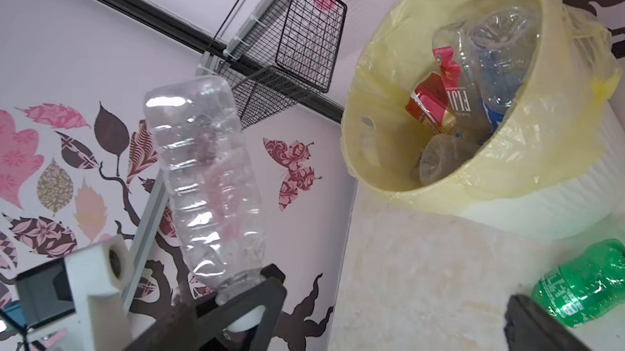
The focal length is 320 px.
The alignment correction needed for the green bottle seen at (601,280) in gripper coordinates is 28.5 centimetres right and 21.1 centimetres down.
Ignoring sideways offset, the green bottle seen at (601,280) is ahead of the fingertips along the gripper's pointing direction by 18.4 centimetres.
